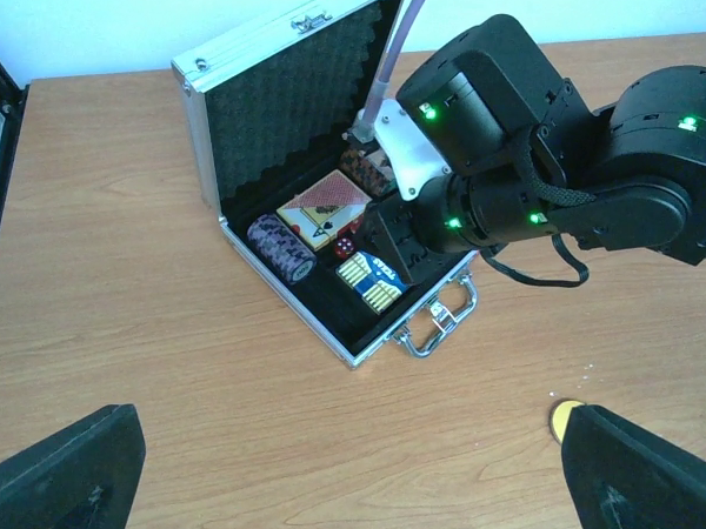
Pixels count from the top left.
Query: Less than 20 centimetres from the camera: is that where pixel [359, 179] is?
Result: no
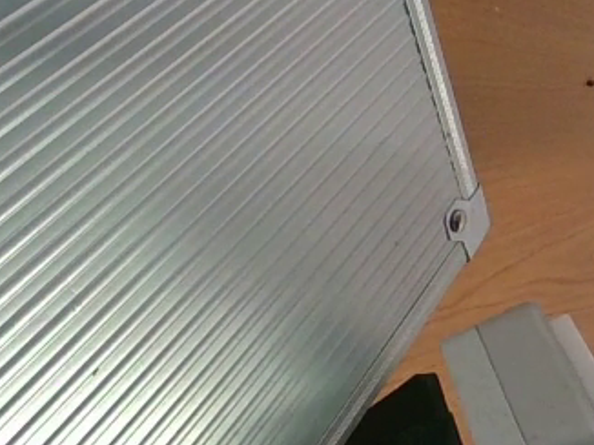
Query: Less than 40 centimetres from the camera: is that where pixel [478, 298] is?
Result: yes
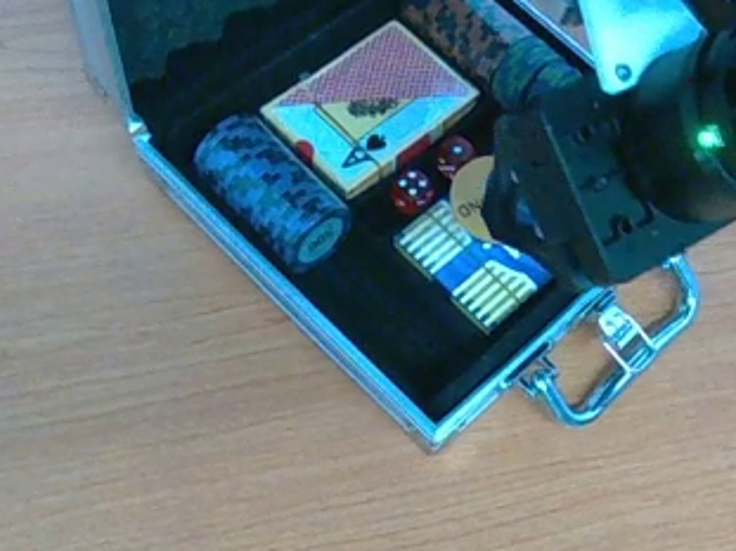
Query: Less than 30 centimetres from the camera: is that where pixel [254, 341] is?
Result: no
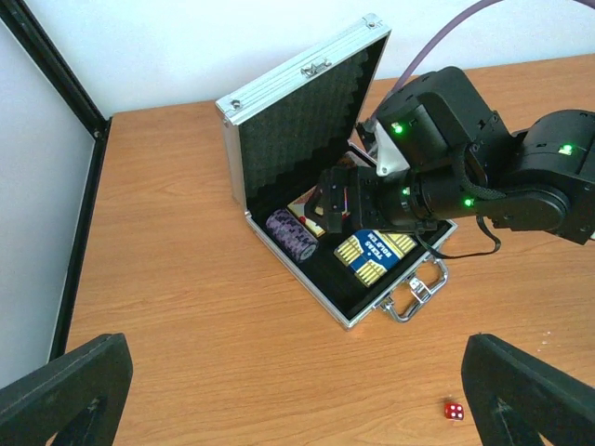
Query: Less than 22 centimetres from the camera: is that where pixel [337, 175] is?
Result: no
